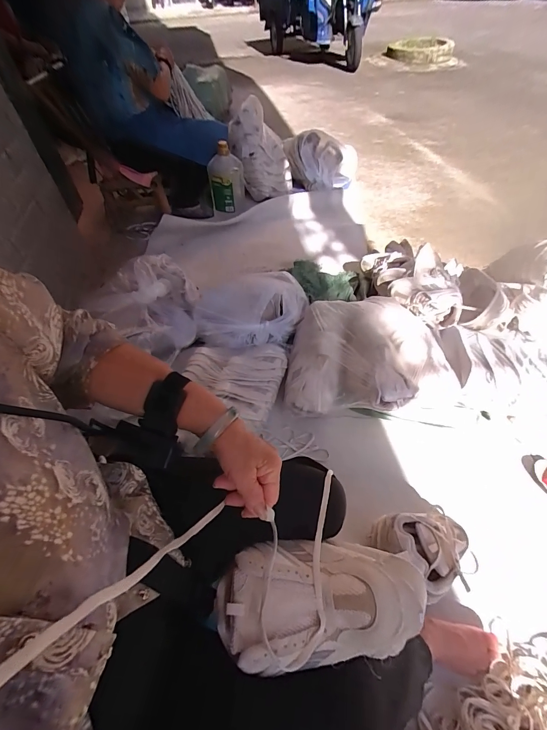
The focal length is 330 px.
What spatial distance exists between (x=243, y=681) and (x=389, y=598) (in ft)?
0.69

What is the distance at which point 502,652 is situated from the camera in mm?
647

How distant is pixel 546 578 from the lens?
0.76 metres

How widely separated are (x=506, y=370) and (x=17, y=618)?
1.06 meters

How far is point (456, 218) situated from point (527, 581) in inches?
67.25

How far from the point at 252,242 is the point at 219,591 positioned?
1.48m

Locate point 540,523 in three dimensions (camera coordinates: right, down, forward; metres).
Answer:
(0.670, 0.397, 0.826)

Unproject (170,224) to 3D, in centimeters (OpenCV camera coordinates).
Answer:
(-48.7, -66.5, 156.4)

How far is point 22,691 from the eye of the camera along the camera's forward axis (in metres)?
0.18

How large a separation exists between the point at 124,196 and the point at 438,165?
2.10 meters

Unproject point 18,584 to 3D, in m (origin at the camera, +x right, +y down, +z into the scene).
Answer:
(-0.140, 0.121, 0.181)

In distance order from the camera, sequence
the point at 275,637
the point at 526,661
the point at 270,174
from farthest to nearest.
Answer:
the point at 270,174, the point at 526,661, the point at 275,637

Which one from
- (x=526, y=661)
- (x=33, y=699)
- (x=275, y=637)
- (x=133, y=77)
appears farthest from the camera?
(x=133, y=77)

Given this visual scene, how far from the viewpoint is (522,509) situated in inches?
33.29

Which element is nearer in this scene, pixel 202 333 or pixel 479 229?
pixel 202 333

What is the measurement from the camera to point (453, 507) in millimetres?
848

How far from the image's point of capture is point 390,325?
942 mm

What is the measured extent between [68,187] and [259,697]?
7.144 feet

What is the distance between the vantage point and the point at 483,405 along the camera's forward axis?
0.96 m

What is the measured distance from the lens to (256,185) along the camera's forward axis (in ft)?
5.70

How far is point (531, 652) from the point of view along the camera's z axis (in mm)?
659

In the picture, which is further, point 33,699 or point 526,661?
point 526,661

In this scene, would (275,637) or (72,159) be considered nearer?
(275,637)
